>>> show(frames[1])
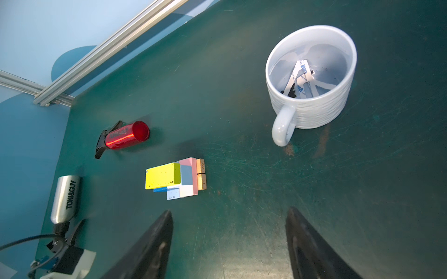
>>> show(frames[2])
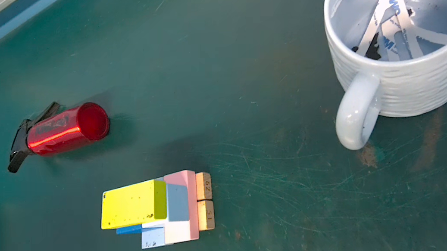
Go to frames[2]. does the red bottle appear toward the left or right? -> Left
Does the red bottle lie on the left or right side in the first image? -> Left
